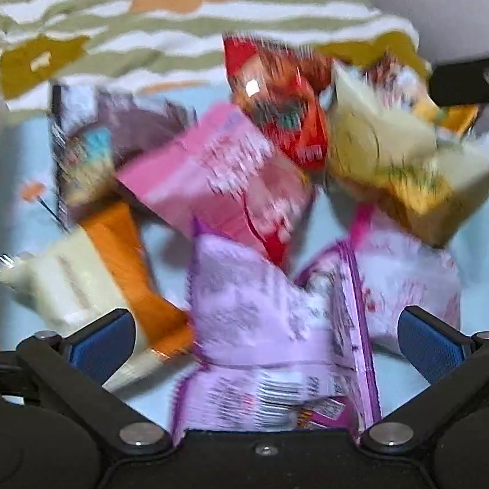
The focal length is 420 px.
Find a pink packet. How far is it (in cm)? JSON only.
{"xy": [222, 173], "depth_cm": 24.3}
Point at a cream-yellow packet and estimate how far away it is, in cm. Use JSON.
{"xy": [430, 181], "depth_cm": 22.9}
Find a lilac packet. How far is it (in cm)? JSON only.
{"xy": [285, 353], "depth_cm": 17.1}
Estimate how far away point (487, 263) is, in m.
0.283
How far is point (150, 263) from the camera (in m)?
0.280
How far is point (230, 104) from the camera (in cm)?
31.1
